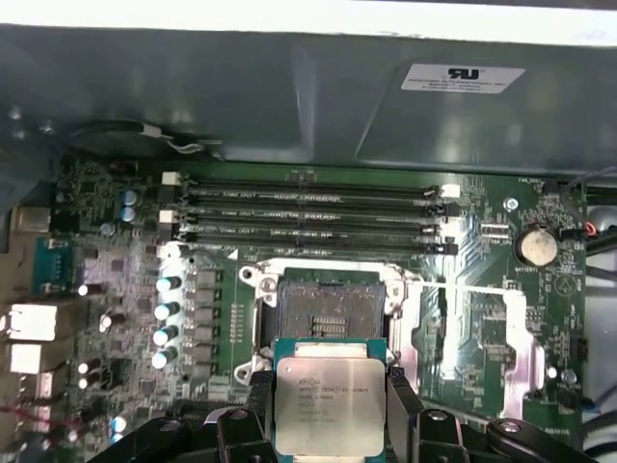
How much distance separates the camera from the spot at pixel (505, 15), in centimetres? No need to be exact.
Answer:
7
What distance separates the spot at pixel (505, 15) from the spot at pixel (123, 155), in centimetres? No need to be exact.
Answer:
20
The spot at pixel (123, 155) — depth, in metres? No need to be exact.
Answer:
0.21
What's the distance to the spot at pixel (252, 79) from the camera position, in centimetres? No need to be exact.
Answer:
12
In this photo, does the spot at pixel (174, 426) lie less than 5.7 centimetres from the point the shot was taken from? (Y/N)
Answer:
N
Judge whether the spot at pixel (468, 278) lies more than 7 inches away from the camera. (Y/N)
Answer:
Y
